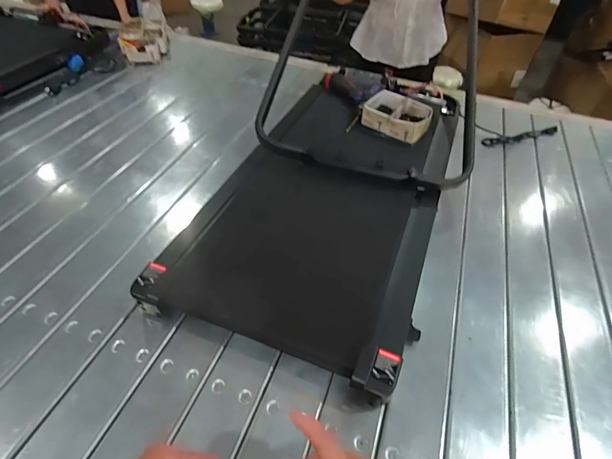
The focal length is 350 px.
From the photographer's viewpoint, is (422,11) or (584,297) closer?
(584,297)

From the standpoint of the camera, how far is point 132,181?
3.262 feet

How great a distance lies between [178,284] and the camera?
0.70 m

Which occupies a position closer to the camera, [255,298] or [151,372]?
[151,372]

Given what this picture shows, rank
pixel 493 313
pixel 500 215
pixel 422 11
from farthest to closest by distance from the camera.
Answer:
pixel 422 11, pixel 500 215, pixel 493 313

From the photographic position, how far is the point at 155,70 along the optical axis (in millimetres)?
1520

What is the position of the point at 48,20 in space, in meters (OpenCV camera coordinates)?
(-1.119, -0.909, 1.608)

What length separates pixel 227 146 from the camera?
3.690 feet

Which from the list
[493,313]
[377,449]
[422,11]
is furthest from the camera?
[422,11]

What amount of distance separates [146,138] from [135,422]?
2.908ft

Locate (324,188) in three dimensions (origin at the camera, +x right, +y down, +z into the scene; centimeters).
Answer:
(4.7, -9.7, 85.0)

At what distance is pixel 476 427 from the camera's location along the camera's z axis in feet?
1.85

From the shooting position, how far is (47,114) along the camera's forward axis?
124.0 centimetres

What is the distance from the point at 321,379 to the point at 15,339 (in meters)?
0.56

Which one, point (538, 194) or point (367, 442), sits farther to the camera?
point (538, 194)

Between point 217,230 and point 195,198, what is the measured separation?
241 mm

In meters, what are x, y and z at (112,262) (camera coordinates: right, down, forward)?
(-0.416, 0.072, 0.780)

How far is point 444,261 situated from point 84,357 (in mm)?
742

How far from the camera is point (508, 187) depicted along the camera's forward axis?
104.1 centimetres

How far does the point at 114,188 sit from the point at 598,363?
46.96 inches

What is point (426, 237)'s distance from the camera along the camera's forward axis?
0.79m

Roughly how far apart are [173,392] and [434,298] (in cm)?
52.6

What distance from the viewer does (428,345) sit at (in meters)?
0.66
